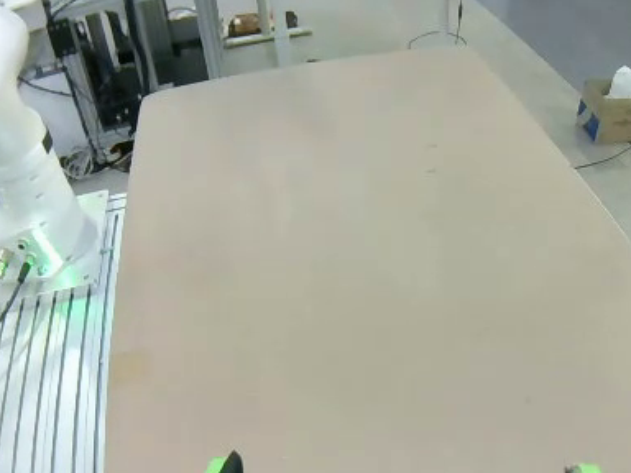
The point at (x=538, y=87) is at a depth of 273 cm.
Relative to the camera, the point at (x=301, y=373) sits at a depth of 55 cm.
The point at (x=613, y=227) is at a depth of 66 cm.
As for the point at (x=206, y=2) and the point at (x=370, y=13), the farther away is the point at (x=370, y=13).
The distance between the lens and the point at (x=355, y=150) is 82 cm.
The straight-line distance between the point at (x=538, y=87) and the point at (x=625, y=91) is 57 cm.
